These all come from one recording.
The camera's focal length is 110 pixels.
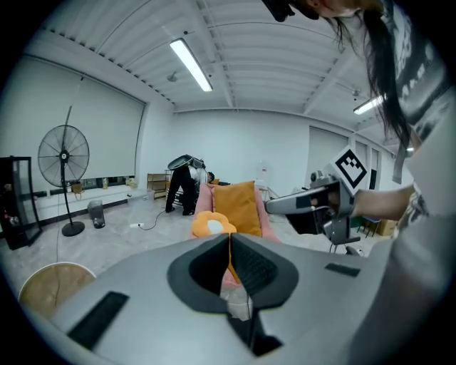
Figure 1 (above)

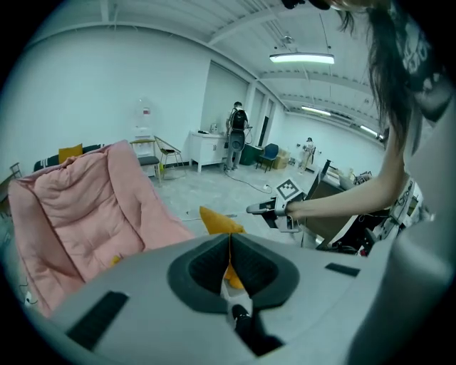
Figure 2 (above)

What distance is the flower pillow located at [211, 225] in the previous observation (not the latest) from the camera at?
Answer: Approx. 0.71 metres.
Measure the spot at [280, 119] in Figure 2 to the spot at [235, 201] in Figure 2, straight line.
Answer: Approx. 4.80 metres.
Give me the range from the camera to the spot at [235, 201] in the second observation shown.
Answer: Approx. 1.54 metres.
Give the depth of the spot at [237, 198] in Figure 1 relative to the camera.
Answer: Approx. 0.89 metres.
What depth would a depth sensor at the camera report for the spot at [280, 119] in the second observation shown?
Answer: Approx. 4.29 metres.
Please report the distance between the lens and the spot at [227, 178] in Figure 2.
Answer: Approx. 2.15 metres.
